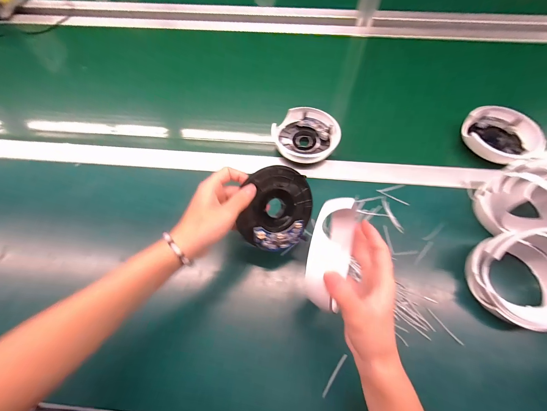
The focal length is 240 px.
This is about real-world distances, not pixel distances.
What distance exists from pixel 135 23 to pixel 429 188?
976 mm

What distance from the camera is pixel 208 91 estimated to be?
97.1 centimetres

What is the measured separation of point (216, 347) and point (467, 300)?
1.235 ft

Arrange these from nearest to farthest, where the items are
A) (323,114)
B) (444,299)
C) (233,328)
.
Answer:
(444,299) < (233,328) < (323,114)

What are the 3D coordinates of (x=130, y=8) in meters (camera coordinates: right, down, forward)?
(-0.442, -0.607, 0.740)

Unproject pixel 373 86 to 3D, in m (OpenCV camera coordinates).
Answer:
(0.285, -0.338, 0.683)

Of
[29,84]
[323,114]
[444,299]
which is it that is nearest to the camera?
[444,299]

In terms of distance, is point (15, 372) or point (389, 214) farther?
point (389, 214)

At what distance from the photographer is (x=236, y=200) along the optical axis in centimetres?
25.8

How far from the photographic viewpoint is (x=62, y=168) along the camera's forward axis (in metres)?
0.426

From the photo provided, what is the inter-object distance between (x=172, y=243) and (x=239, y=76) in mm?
929

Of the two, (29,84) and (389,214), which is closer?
(389,214)

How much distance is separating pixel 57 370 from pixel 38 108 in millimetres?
1168

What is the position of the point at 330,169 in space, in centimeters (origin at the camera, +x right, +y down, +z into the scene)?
(10.8, -6.7, 45.2)

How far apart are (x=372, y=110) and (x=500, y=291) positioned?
51.7 cm

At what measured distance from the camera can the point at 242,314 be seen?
1.305 ft

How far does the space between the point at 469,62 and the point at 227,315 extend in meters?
0.745

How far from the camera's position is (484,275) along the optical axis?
0.321 meters

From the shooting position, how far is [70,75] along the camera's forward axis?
0.868 metres

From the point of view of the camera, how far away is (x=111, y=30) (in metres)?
0.782

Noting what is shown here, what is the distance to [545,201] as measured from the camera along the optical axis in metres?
0.385

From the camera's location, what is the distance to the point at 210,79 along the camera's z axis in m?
0.945

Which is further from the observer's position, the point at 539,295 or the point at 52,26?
the point at 52,26
